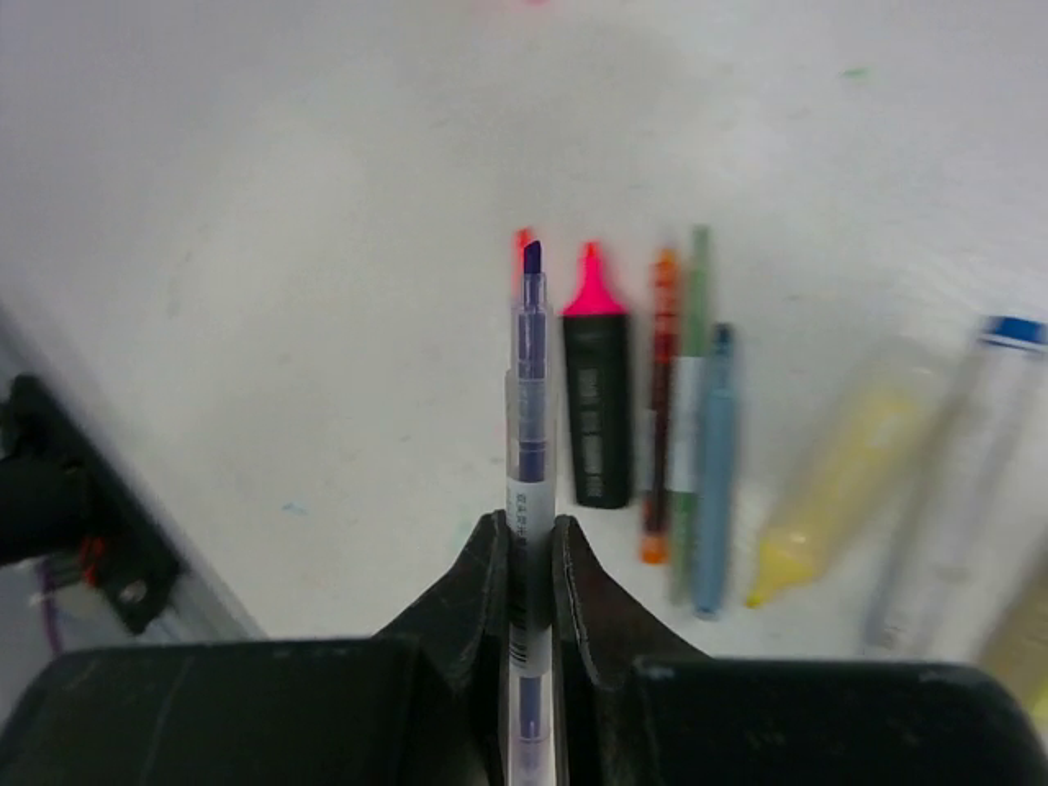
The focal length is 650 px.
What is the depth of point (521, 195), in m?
0.255
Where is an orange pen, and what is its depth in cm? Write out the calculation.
Pixel: (664, 277)
Edges: (654, 562), (668, 248)
Size in pixels = √((668 - 654)² + (562 - 248)²) = 314 px
Physical size ≈ 11.5 cm
Distance = focal length · physical size / size in pixels = 650 · 11.5 / 314 = 23.8 cm
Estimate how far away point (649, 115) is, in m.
0.228
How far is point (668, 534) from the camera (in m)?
0.238
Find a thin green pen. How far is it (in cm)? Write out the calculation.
Pixel: (685, 413)
Edges: (677, 601), (698, 227)
Size in pixels = √((698 - 677)² + (601 - 227)²) = 375 px
Physical size ≈ 13.7 cm
Distance = focal length · physical size / size in pixels = 650 · 13.7 / 375 = 23.7 cm
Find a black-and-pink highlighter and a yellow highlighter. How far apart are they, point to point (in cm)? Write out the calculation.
Black-and-pink highlighter: at (595, 323), depth ≈ 23.0 cm
Yellow highlighter: at (889, 413), depth ≈ 19.4 cm
Difference in the image plane ≈ 9.2 cm
Depth difference = 23.0 - 19.4 = 3.6 cm
Distance = √(difference in the image plane² + depth difference²) = √(9.2² + 3.6²) = 9.9 cm
